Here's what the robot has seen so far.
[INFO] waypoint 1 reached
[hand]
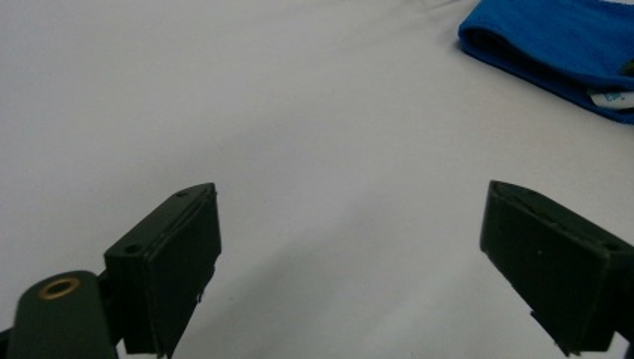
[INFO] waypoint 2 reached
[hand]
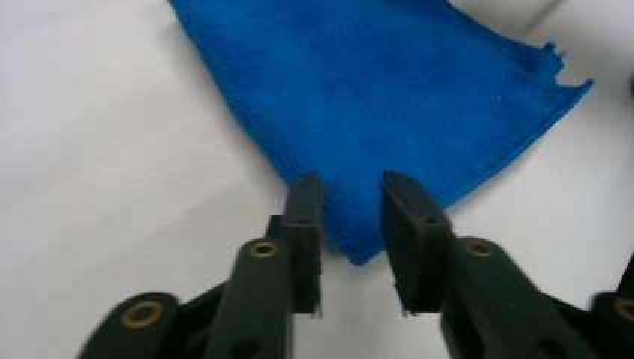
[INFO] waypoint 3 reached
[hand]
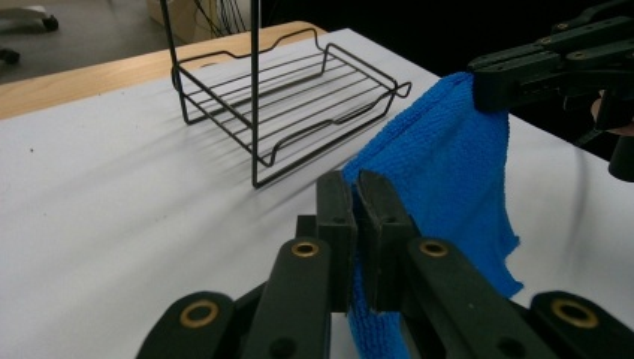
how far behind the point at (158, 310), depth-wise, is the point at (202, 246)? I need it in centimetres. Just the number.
3
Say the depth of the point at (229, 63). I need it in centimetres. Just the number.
41
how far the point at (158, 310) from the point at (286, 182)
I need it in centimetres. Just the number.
14
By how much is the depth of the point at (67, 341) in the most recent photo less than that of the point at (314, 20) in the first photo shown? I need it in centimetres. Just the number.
8
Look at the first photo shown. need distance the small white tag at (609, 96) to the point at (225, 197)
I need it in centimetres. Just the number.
25
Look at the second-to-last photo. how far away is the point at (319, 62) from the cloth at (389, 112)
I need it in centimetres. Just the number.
4
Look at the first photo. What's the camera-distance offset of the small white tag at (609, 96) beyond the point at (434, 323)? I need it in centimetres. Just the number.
8
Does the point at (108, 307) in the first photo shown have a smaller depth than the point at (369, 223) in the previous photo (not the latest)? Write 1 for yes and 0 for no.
1
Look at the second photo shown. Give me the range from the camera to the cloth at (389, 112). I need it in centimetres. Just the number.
15
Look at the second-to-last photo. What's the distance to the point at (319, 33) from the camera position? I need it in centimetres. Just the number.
17
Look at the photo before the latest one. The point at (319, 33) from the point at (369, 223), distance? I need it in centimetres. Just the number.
10
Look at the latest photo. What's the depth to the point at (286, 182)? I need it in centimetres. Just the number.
28
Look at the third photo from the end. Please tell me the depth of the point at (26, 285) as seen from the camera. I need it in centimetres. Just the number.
12
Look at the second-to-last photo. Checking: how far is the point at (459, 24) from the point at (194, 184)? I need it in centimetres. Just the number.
18
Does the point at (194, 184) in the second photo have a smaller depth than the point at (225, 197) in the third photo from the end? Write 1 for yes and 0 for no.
1
